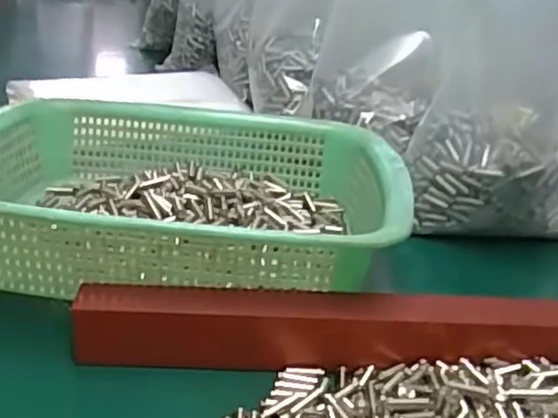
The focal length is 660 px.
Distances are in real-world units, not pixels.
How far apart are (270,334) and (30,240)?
145 millimetres

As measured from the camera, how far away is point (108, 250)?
367 millimetres

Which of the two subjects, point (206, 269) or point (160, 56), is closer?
point (206, 269)

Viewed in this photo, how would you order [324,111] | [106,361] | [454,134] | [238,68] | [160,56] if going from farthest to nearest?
1. [160,56]
2. [238,68]
3. [324,111]
4. [454,134]
5. [106,361]

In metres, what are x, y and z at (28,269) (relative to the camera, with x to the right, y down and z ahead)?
(-0.145, 0.035, 0.376)

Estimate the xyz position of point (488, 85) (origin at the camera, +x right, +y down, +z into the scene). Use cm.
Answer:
(18.9, -11.2, 60.6)

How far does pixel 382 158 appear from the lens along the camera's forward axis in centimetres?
47.7

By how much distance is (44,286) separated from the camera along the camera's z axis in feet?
1.255

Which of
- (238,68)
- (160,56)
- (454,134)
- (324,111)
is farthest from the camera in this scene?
(160,56)

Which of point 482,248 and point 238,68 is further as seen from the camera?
point 238,68

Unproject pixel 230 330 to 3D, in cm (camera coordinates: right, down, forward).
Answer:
(-2.7, 6.6, 35.7)

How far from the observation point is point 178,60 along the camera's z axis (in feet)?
3.044

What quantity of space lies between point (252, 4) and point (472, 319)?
581mm

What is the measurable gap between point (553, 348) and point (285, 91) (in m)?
0.407

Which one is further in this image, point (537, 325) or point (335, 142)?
point (335, 142)

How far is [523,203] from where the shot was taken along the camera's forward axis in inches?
19.44

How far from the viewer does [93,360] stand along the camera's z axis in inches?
14.19

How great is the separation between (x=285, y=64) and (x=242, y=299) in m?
0.386

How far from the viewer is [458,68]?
0.587 metres

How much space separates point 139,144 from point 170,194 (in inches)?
10.29

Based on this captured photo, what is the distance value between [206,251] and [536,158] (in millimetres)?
261

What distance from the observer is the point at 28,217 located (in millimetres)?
350

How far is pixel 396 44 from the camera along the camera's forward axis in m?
0.570
